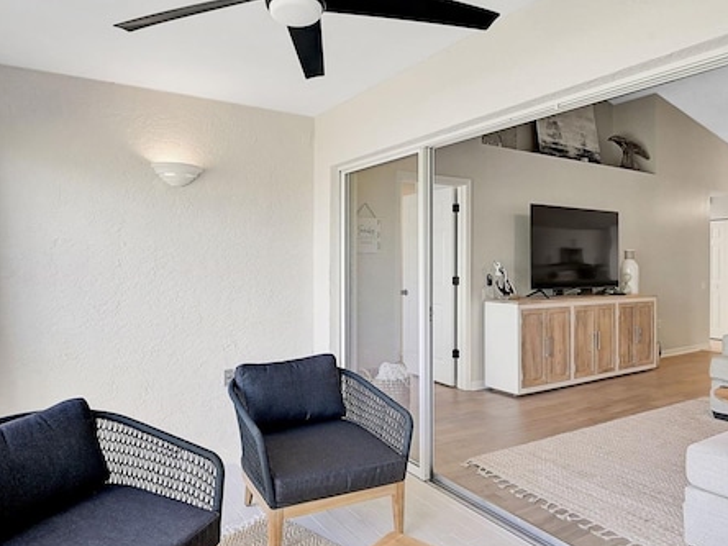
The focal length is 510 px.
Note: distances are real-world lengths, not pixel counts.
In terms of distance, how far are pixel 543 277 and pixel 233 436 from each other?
3452 mm

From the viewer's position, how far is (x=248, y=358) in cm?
366

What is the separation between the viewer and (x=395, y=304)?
3551mm

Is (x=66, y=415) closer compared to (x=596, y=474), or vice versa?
(x=66, y=415)

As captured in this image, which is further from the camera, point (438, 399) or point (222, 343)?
point (438, 399)

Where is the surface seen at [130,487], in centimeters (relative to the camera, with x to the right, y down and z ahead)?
(-89, 81, 188)

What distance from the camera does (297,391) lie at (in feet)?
8.74

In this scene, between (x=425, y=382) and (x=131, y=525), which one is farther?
(x=425, y=382)

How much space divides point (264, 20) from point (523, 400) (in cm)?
389

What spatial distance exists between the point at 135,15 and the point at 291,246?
6.36ft

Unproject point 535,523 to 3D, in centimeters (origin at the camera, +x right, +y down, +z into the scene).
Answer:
(83, 123, 263)

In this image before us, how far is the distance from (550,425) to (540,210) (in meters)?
2.19

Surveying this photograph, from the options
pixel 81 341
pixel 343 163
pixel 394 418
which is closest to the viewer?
pixel 394 418

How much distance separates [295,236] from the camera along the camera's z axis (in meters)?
3.86

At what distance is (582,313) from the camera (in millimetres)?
5264

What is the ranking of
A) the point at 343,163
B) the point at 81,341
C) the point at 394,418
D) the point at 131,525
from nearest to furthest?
the point at 131,525
the point at 394,418
the point at 81,341
the point at 343,163

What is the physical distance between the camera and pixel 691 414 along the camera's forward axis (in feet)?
14.3

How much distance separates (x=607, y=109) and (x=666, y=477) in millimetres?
4237

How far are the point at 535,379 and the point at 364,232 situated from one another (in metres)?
2.38

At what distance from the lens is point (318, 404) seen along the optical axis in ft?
8.85

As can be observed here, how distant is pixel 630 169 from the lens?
6001 mm

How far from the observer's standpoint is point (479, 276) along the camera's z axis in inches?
202

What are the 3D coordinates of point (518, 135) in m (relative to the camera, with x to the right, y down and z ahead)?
(1.56, -1.42, 5.31)
